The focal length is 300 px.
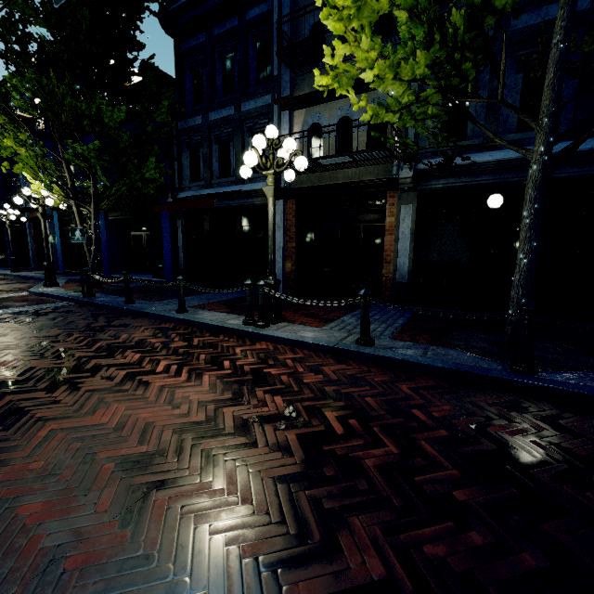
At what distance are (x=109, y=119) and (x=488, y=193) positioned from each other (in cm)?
1028

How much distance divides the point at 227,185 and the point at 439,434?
11048 millimetres

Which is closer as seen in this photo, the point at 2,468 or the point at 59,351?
the point at 2,468

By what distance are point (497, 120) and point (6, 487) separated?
9650mm

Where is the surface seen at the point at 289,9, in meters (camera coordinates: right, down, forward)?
(-0.24, -8.83, 9.13)

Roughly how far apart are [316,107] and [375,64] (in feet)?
20.6

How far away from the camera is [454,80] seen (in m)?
4.77

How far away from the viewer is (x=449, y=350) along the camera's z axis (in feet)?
14.5

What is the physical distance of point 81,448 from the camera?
238 centimetres

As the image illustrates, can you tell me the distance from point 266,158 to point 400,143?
3023 millimetres

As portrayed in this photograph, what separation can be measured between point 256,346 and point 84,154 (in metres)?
7.80

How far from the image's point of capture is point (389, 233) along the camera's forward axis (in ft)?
27.3

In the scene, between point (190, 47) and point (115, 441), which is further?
point (190, 47)

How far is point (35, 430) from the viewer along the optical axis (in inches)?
103

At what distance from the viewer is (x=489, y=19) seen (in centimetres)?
324

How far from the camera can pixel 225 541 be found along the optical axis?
5.36ft

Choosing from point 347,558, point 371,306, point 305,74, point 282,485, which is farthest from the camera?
point 305,74

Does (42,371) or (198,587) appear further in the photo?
(42,371)

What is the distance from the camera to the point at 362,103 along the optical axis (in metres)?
4.54

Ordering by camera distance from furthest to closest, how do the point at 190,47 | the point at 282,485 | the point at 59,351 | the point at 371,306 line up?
1. the point at 190,47
2. the point at 371,306
3. the point at 59,351
4. the point at 282,485

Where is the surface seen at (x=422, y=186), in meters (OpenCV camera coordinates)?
(3.24, -2.86, 7.65)

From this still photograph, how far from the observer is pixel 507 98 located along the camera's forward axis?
6777mm

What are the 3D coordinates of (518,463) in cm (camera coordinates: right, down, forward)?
(169, 127, 227)
